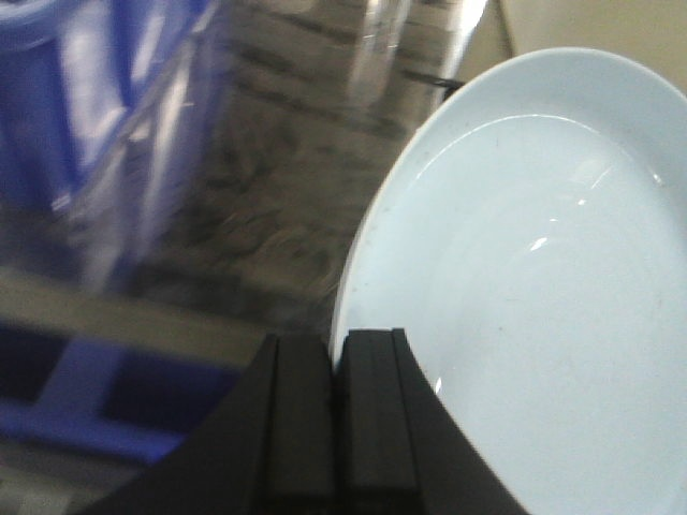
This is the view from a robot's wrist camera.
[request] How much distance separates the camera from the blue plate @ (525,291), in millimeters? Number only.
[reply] 169
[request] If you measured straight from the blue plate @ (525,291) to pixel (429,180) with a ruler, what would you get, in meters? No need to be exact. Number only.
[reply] 0.05
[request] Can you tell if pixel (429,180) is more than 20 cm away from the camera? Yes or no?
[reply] no
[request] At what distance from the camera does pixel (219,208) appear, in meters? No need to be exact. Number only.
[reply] 0.42
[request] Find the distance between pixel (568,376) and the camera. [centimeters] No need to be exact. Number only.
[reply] 17
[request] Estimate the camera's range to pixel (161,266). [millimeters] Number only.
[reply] 373
